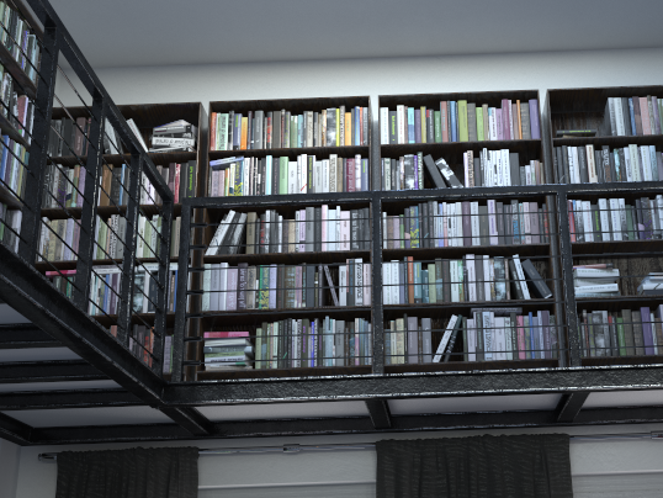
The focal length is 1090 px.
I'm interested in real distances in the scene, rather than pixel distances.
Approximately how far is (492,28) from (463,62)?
0.33 meters

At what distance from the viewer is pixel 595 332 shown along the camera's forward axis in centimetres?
526

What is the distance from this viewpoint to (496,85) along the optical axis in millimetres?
6026

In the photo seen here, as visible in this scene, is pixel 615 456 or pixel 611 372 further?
pixel 615 456

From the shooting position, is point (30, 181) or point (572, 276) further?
point (572, 276)

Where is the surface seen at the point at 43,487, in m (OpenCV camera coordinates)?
(-1.39, 1.15, 5.59)

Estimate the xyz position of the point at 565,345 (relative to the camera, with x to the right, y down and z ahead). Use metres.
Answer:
(1.15, 0.48, 5.38)

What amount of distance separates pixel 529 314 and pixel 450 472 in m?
0.84

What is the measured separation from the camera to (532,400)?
5.14m

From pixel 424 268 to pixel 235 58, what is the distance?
1625 millimetres

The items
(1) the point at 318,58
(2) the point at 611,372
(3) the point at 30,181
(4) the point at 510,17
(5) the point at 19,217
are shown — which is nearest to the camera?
(3) the point at 30,181

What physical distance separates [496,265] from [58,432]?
231 centimetres

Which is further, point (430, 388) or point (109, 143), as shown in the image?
point (109, 143)

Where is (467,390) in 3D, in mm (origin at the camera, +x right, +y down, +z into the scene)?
(570, 587, 4588)

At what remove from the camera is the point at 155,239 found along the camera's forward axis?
5.66 meters

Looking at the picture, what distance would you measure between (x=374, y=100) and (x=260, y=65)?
2.25ft

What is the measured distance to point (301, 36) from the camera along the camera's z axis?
593 cm

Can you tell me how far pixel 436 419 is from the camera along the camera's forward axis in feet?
17.8

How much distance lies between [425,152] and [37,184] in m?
2.82

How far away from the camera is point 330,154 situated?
5775 millimetres

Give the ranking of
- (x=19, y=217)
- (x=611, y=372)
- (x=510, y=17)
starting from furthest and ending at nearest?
(x=510, y=17) > (x=19, y=217) > (x=611, y=372)

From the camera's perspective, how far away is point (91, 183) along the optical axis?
151 inches

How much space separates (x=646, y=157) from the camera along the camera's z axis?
18.2 ft
